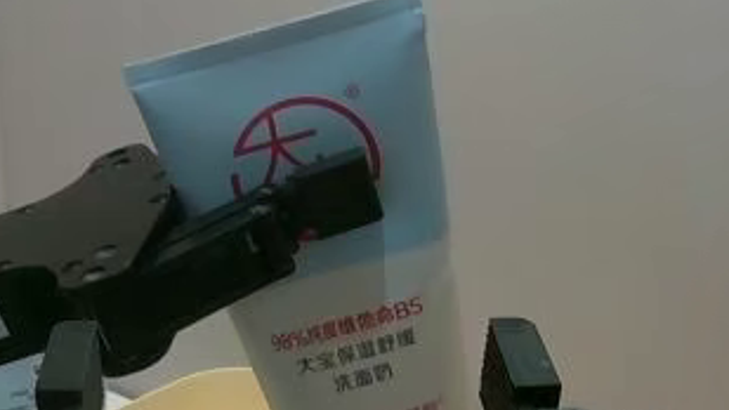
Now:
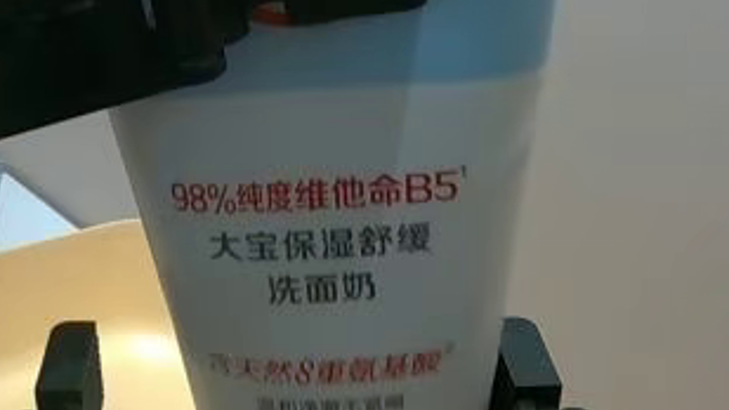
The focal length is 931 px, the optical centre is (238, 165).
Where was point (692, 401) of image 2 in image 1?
[694, 409]
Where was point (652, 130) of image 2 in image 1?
[602, 201]
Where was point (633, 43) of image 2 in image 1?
[570, 139]
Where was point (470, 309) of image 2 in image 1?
moved
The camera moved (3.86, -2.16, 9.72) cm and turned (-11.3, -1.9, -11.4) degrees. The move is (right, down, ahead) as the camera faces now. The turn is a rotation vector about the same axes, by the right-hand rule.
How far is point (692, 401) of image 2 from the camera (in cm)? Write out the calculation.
In image 1: (694, 409)
Lens distortion: small
With the camera's turn undone = (694, 409) rotated by (11.3, 1.9, 11.4) degrees = (675, 309)
Shift in y = 309 - 401 = -92 px
Pixels from centre = 309 - 165 = 144 px
Depth = (focal length * move down - pixels from centre * move ahead) / shift = (931 * (-2.16) - 144 * 9.72) / (-92) = (-2010.96 - 1399.68) / (-92) = -3410.64 / (-92) = 37.1 cm
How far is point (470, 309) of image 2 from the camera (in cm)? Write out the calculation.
In image 1: it moved, so can't triangulate
Estimated depth ≈ 14.8 cm
